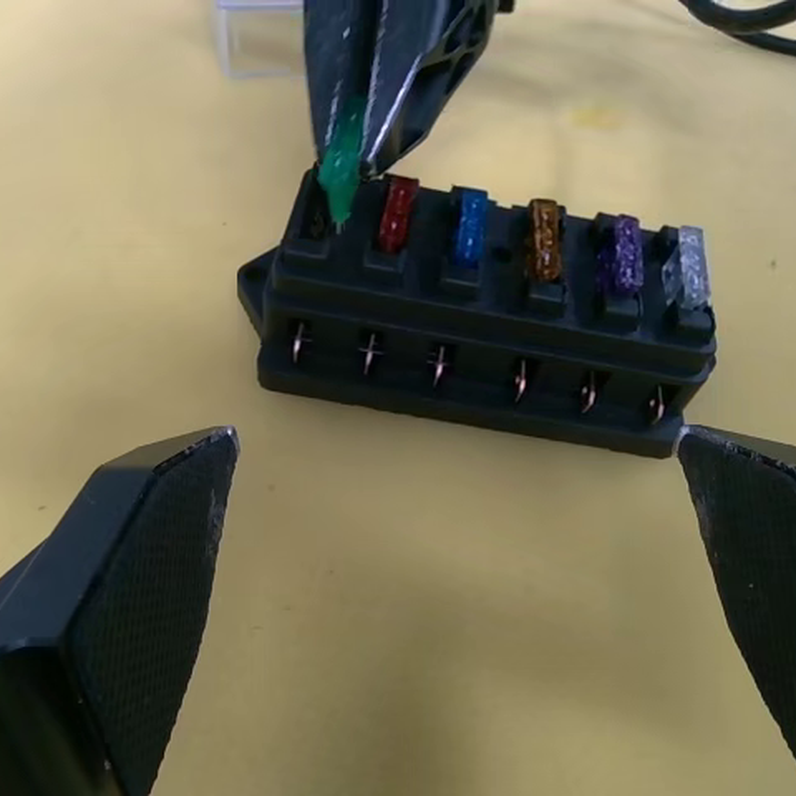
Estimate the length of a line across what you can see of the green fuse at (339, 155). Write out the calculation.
Actual span ≈ 2.1 cm
Edges: (334, 222), (343, 107)
Span in the image = √((343 − 334)² + (222 − 107)²) = 115 px
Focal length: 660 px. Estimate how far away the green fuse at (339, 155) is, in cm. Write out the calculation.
Depth = focal length × actual span / span in the image = 660 × 2.1 / 115 = 12.1 cm
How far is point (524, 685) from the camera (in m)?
0.12
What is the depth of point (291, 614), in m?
0.12
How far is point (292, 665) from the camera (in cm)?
11.5
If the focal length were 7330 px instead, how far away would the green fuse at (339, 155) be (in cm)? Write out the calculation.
Depth = focal length × actual span / span in the image = 7330 × 2.1 / 115 = 133.9 cm
